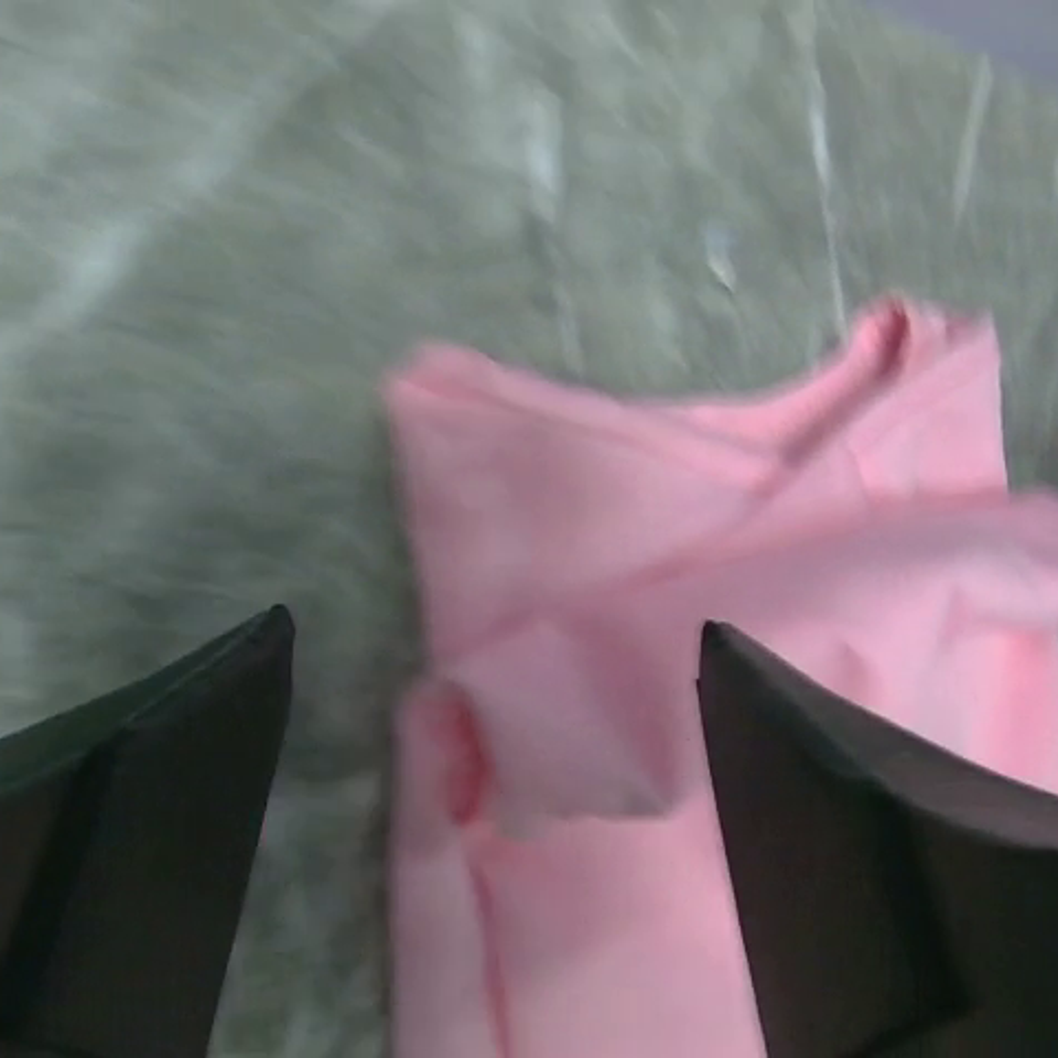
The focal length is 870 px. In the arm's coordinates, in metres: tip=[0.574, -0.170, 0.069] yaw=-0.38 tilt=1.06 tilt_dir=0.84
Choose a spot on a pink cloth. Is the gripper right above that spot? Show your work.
Pink cloth: pixel (832, 512)
Going straight down, the gripper lands at: (391, 628)
Gap right in the picture ~ 0.117 m
Gap up in the picture ~ 0.031 m
Picture right, in the arm's axes = (cos(yaw), sin(yaw)) = (cos(-0.38), sin(-0.38)) = (0.929, -0.371)
Picture up, in the arm's axes = (-sin(yaw), cos(yaw)) = (0.371, 0.929)
Move = gap right * picture right + gap up * picture up = 0.117 * (0.929, -0.371) + 0.031 * (0.371, 0.929) = (0.120, -0.015) m
New position = tip + move = (0.574, -0.170) + (0.120, -0.015) = (0.694, -0.185) m
Distance to move = sqrt(0.120**2 + (-0.015)**2) = 0.121 m
Lined up (within 0.02 m)? 0.121 >= 0.02, so no
